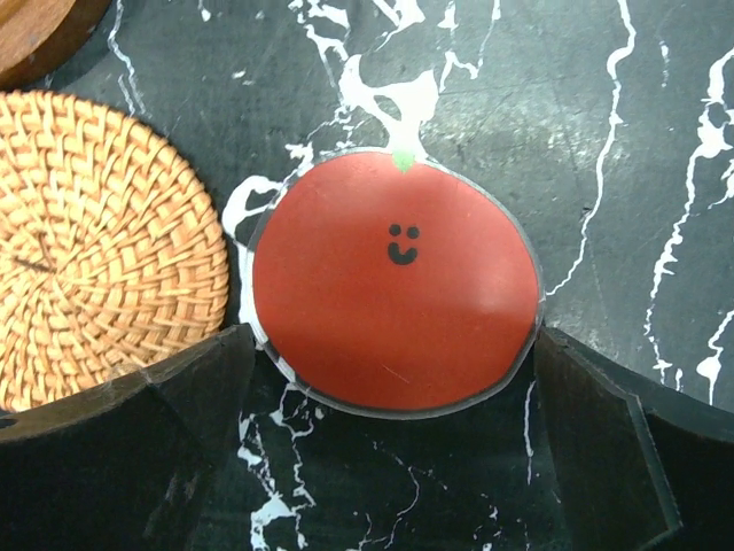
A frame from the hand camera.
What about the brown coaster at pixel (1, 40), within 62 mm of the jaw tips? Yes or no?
no
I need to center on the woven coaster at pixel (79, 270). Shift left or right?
left
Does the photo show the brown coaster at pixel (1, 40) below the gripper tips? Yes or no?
no
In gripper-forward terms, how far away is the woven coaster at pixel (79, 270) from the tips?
13 mm
